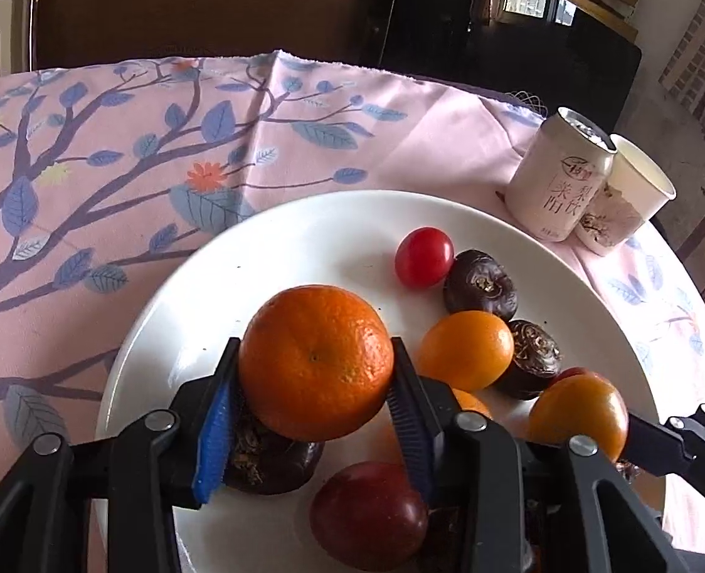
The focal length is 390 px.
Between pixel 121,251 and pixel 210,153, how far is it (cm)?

9.4 cm

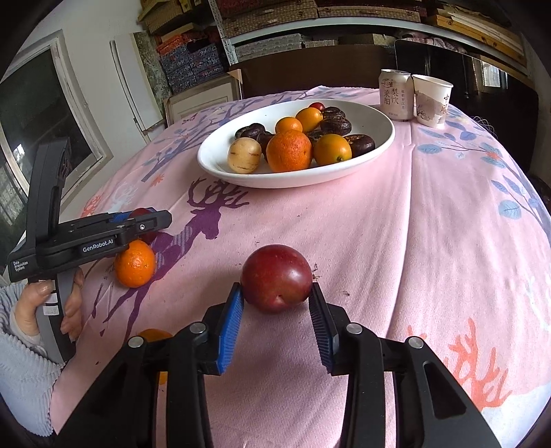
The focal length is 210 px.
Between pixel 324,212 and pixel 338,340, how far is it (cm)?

12.7 cm

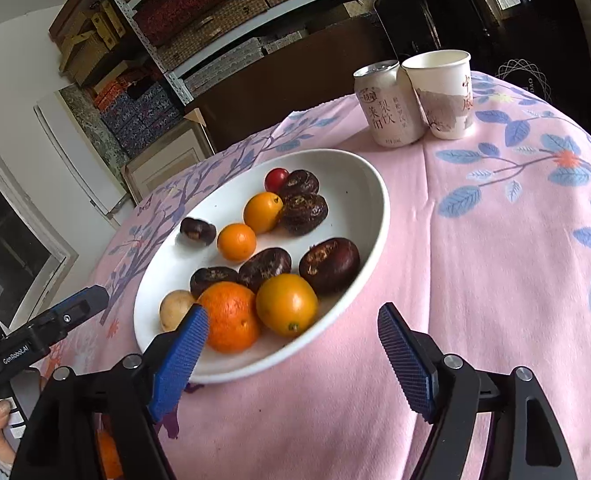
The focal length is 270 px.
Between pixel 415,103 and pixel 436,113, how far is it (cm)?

3.0 cm

